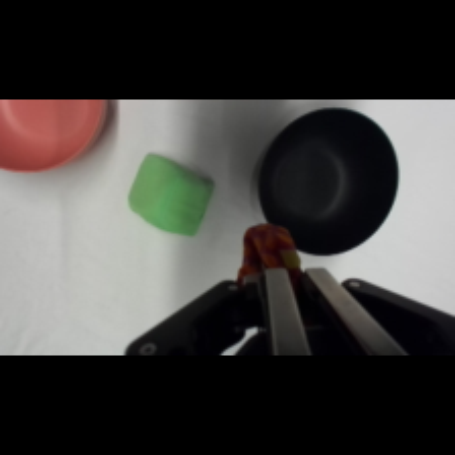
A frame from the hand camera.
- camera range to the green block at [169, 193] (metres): 0.299
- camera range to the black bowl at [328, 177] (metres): 0.354
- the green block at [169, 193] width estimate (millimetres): 100
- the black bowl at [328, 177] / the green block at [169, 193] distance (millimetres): 224
